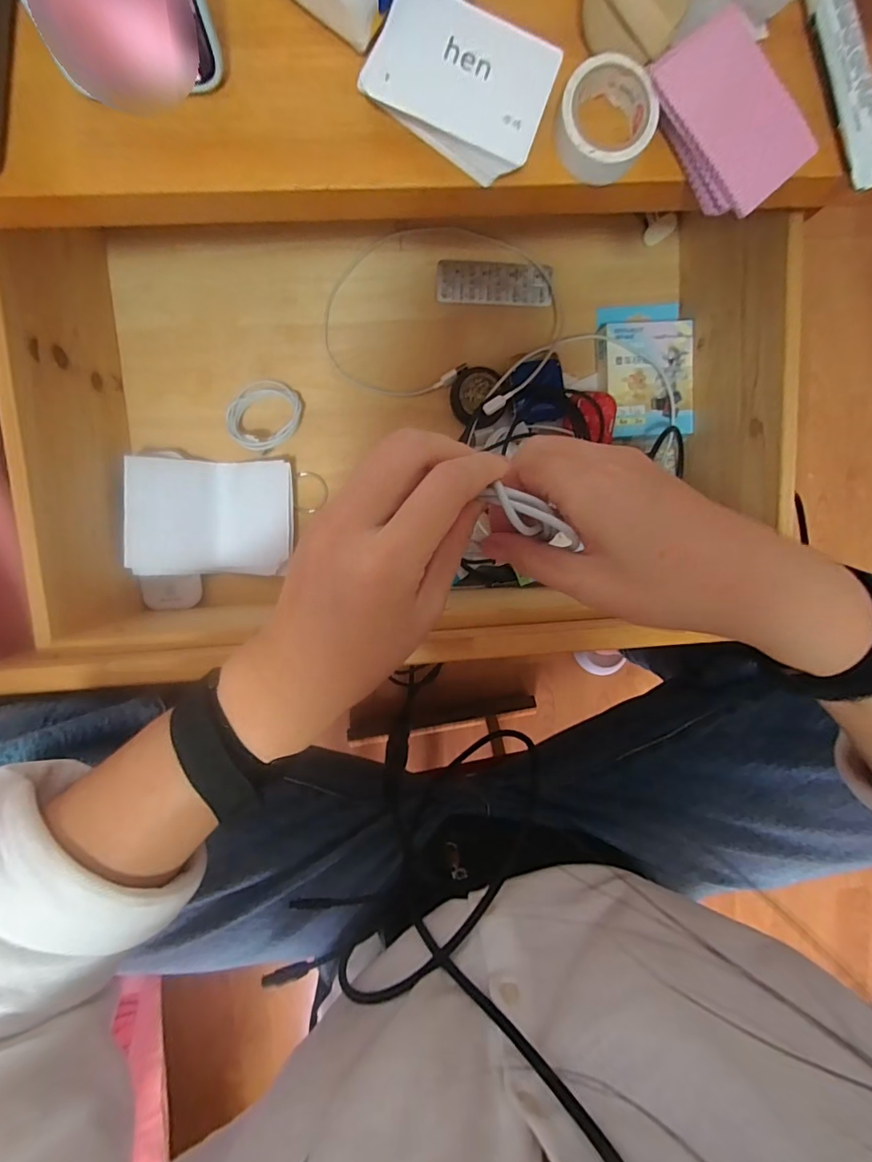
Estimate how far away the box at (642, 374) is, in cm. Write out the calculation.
Endpoints: (644, 305), (644, 447)
Actual size ≈ 13.8 cm
Size in the image = 447 - 305 = 142 px
Focal length ≈ 480 px
Distance = focal length · actual size / size in the image = 480 · 13.8 / 142 = 46.6 cm
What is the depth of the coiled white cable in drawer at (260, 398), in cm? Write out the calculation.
Endpoints: (225, 416), (303, 416)
Actual size ≈ 7.3 cm
Size in the image = 303 - 225 = 78 px
Distance = focal length · actual size / size in the image = 480 · 7.3 / 78 = 44.9 cm
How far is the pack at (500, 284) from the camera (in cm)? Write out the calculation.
Endpoints: (435, 281), (551, 286)
Actual size ≈ 11.1 cm
Size in the image = √((551 - 435)² + (286 - 281)²) = 116 px
Distance = focal length · actual size / size in the image = 480 · 11.1 / 116 = 45.9 cm
